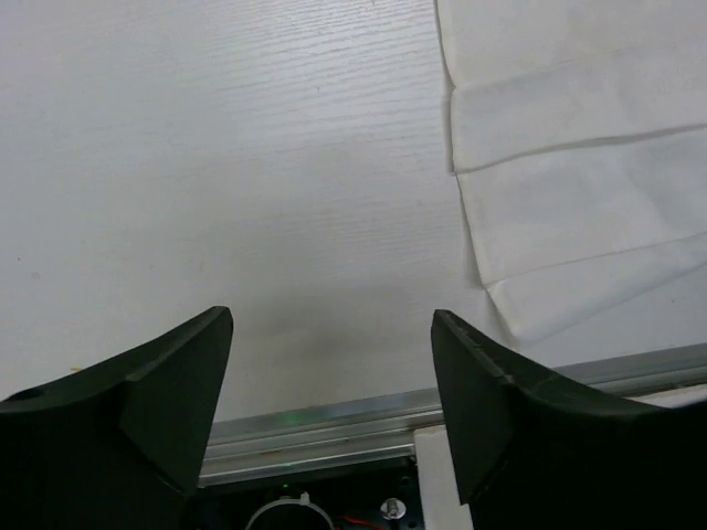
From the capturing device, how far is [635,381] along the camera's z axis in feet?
1.020

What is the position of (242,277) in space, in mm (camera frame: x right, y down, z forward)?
(-67, 6, 285)

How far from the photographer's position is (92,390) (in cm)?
7.8

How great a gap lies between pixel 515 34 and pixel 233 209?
0.197m

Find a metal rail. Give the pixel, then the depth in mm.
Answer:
[331, 425], 317 mm

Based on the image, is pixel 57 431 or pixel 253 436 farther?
pixel 253 436

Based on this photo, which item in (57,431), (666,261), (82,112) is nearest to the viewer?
(57,431)

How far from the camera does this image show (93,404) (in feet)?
0.232

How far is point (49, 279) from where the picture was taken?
283 mm

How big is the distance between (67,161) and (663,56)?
0.364 meters

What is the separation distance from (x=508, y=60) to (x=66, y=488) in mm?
282

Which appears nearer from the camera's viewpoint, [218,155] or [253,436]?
[218,155]

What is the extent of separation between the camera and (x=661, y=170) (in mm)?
273

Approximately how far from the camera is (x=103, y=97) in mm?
254

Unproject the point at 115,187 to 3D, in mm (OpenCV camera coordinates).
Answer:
(-143, -51, 268)

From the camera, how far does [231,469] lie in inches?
12.91

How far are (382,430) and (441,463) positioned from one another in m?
0.048

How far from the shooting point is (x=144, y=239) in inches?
10.90
